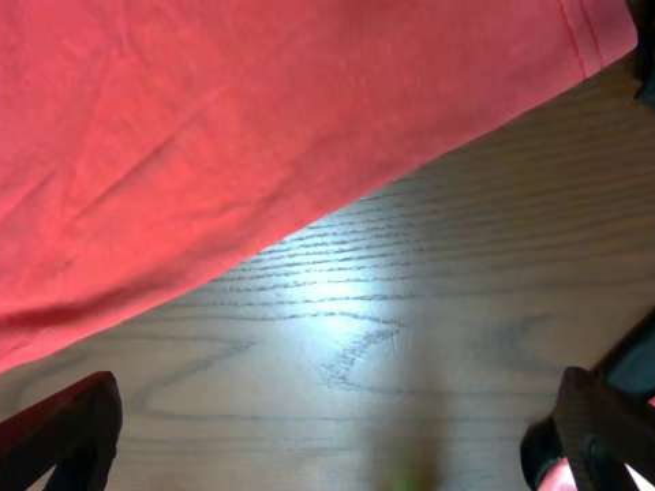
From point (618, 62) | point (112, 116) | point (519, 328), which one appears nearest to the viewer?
point (618, 62)

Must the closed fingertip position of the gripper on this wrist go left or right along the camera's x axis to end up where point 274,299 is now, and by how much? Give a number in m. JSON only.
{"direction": "left", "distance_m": 0.030}

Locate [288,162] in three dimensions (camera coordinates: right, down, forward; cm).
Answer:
(-1.8, -3.9, 20.9)

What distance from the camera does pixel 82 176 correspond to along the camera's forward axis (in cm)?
22.4

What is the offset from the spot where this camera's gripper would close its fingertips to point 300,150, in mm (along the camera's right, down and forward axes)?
(-14, -78, 111)

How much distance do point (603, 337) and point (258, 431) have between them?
215 millimetres

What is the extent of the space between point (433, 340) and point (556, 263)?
7.5 cm

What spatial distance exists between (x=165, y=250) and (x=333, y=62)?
13.0 cm

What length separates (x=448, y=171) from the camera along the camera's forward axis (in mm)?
202

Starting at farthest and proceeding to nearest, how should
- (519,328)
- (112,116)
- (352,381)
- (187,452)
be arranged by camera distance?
1. (187,452)
2. (352,381)
3. (519,328)
4. (112,116)

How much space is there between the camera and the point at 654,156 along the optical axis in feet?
0.619

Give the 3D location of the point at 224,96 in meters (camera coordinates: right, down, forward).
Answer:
(-0.046, -0.067, 0.199)

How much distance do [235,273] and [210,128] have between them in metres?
0.077

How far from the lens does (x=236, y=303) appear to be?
248mm

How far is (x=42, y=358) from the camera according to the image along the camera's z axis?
0.284 metres

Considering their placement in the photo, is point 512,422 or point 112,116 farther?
point 512,422

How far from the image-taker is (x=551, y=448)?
0.852 feet

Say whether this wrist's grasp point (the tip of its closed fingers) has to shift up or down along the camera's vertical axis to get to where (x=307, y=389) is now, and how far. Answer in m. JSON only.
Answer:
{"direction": "down", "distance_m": 0.053}

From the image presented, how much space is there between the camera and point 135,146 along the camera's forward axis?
21.4 centimetres

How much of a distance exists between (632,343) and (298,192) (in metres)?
0.192

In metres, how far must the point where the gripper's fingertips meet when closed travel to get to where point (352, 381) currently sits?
0.175

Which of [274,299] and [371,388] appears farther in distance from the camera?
[371,388]

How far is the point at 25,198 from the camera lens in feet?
0.768

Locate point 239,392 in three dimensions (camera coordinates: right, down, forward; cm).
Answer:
(-5.5, 9.2, 27.8)

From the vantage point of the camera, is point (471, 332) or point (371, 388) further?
point (371, 388)

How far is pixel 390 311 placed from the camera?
0.239 meters

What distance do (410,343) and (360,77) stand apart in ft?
0.468
